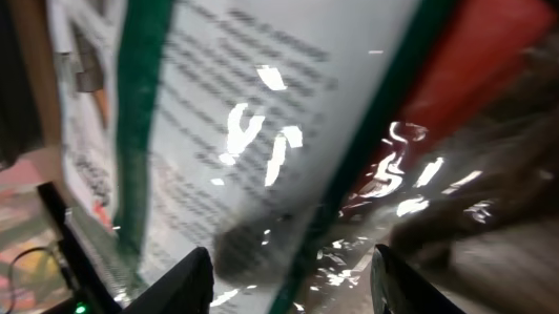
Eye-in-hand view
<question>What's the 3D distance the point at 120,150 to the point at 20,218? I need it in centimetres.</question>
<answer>Somewhere around 108.0 centimetres.</answer>
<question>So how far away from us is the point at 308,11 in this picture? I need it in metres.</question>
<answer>I'd estimate 0.058 metres.</answer>
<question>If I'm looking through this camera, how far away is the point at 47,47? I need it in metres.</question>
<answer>About 0.279 metres.</answer>
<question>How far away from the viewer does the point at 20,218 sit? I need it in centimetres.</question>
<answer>The point at 20,218 sits about 95.2 centimetres away.</answer>
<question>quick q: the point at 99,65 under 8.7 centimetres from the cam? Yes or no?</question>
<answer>no</answer>
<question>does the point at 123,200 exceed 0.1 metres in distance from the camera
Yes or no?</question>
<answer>yes</answer>
